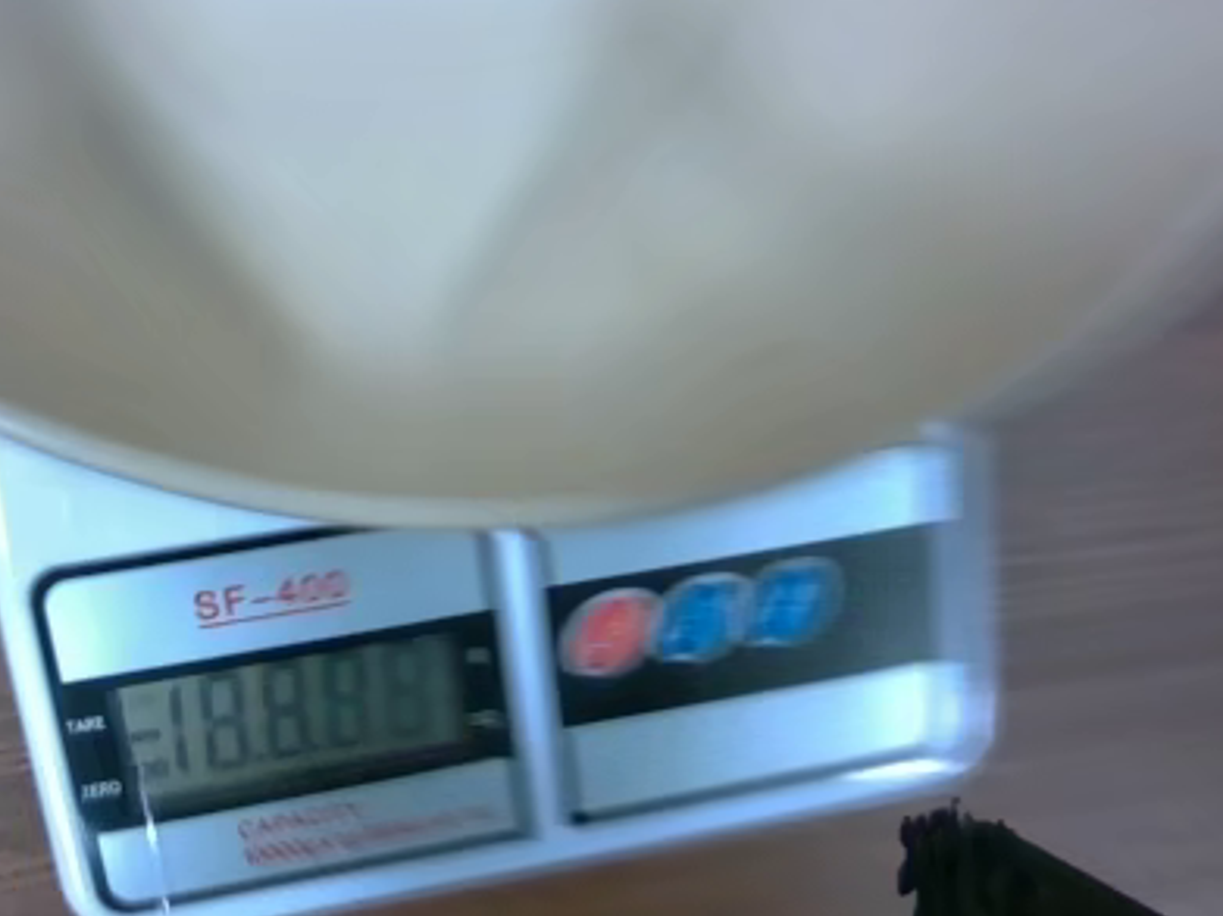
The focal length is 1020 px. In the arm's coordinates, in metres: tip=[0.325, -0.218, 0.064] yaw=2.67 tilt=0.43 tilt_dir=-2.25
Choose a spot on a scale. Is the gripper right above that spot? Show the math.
Scale: at (777, 720)
Where the gripper would land: (420, 714)
Offset right in the picture ≈ 0.057 m
Offset up in the picture ≈ -0.002 m
Picture right, in the arm's axes = (cos(yaw), sin(yaw)) = (cos(2.67), sin(2.67)) = (-0.891, 0.454)
Picture up, in the arm's axes = (-sin(yaw), cos(yaw)) = (-0.454, -0.891)
Move = offset right × picture right + offset up × picture up = 0.057 × (-0.891, 0.454) + (-0.002) × (-0.454, -0.891) = (-0.050, 0.028) m
Goal = tip + move = (0.325, -0.218) + (-0.050, 0.028) = (0.275, -0.190) m
Distance to move = √((-0.050)² + 0.028²) = 0.057 m
Lined up (within 0.02 m)? 0.057 ≥ 0.02, so no
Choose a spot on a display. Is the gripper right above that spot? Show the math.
Display: at (295, 720)
Where the gripper would land: (420, 714)
Offset right in the picture ≈ -0.019 m
Offset up in the picture ≈ -0.001 m
Picture right, in the arm's axes = (cos(yaw), sin(yaw)) = (cos(2.67), sin(2.67)) = (-0.891, 0.454)
Picture up, in the arm's axes = (-sin(yaw), cos(yaw)) = (-0.454, -0.891)
Move = offset right × picture right + offset up × picture up = -0.019 × (-0.891, 0.454) + (-0.001) × (-0.454, -0.891) = (0.017, -0.008) m
Goal = tip + move = (0.325, -0.218) + (0.017, -0.008) = (0.342, -0.226) m
Distance to move = √(0.017² + (-0.008)²) = 0.019 m
Lined up (within 0.02 m)? 0.019 < 0.02, so yes
